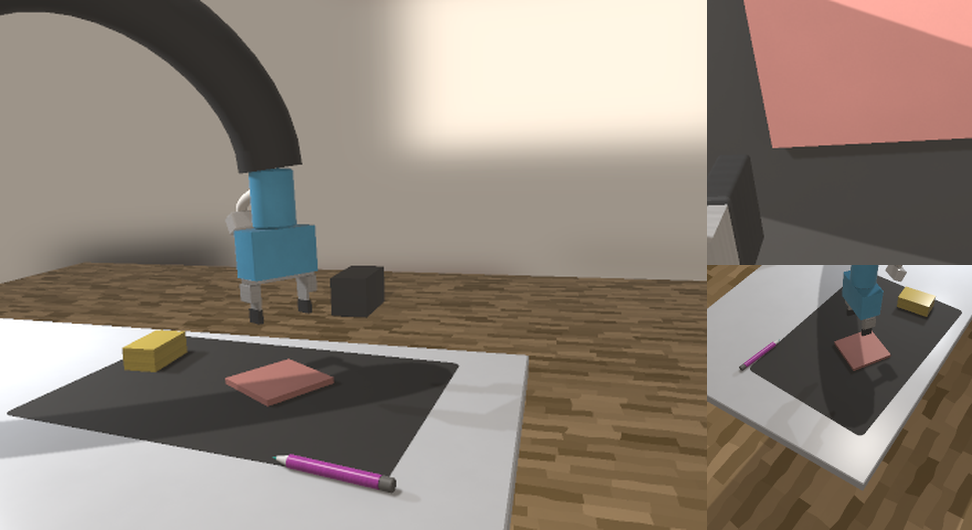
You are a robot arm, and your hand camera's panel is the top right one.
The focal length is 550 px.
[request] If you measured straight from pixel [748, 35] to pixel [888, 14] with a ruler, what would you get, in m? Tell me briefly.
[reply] The real-world distance between pixel [748, 35] and pixel [888, 14] is approximately 0.051m.
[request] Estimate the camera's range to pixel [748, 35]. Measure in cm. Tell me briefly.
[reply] Pixel [748, 35] lies at roughly 19.8cm from the camera.
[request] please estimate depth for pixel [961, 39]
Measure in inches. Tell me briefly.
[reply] In this image, the depth of pixel [961, 39] is roughly 7.2in.
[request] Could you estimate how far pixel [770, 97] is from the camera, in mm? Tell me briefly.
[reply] The estimated depth of pixel [770, 97] from the camera is 201mm.
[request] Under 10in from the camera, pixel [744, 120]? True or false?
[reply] True
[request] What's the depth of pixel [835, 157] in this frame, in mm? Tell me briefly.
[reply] Seen from the camera, pixel [835, 157] lies at a depth of 220mm.
